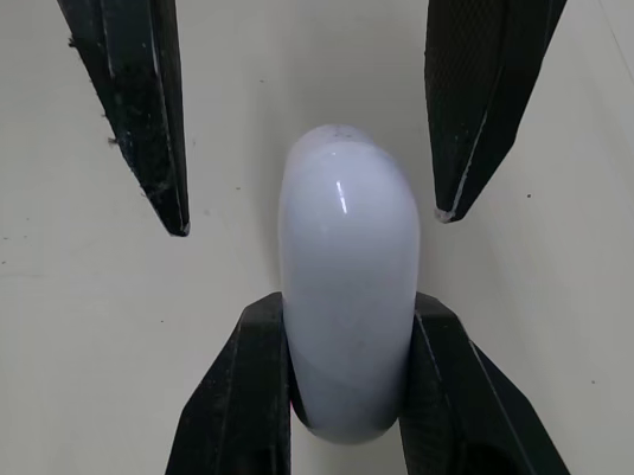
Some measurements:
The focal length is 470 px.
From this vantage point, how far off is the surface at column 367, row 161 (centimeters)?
7.1cm
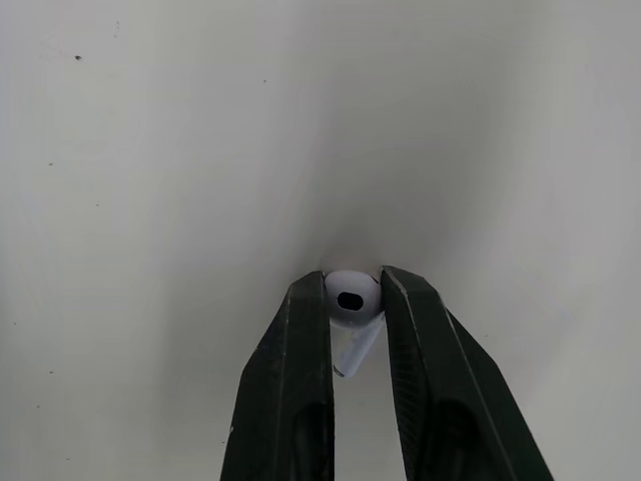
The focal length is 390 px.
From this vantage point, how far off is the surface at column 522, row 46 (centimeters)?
8.0cm
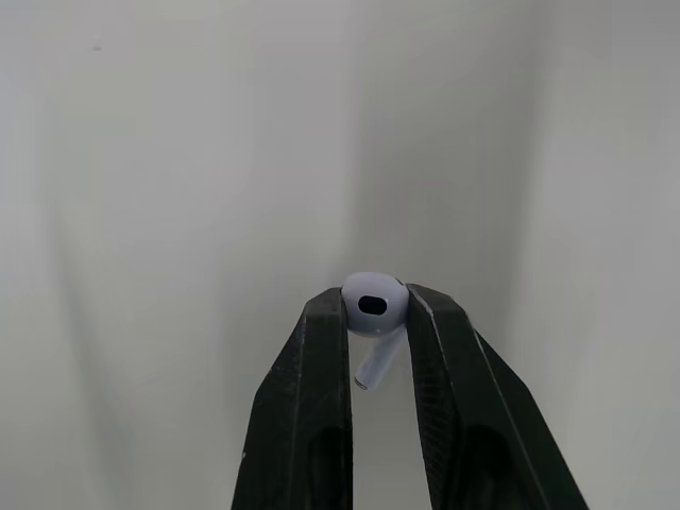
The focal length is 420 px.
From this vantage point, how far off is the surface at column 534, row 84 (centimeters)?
9.9cm
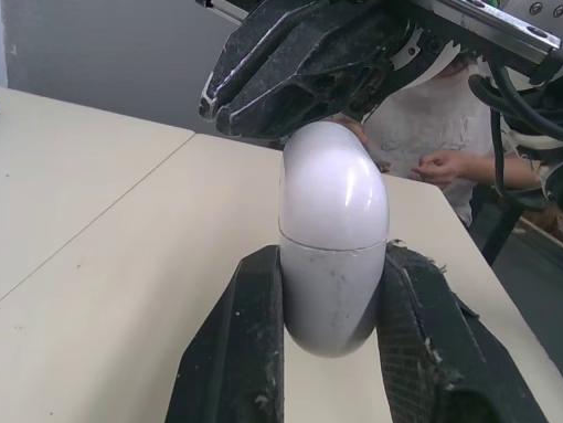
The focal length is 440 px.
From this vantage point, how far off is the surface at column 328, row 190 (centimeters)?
7.7cm
